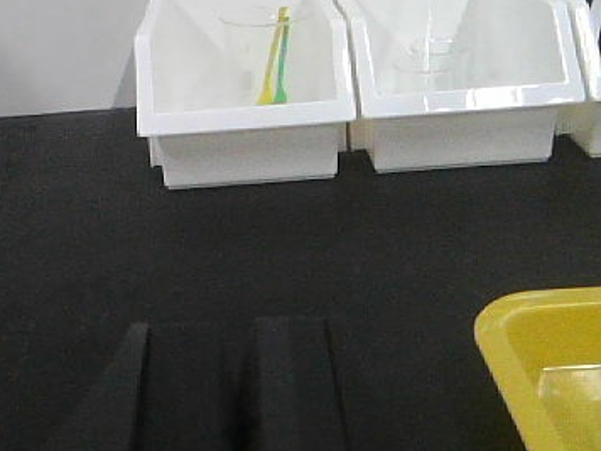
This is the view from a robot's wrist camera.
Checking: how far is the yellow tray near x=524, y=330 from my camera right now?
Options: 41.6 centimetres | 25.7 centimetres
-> 41.6 centimetres
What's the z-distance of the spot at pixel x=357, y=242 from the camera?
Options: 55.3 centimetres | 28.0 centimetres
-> 55.3 centimetres
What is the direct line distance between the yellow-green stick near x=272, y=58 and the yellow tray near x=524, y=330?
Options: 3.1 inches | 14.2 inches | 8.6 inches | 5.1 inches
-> 14.2 inches
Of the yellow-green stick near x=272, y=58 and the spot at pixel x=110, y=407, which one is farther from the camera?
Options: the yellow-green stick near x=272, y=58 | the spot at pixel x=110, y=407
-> the yellow-green stick near x=272, y=58
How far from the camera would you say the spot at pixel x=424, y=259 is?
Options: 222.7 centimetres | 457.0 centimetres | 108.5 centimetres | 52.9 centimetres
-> 52.9 centimetres
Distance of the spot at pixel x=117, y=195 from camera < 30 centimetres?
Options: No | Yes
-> No
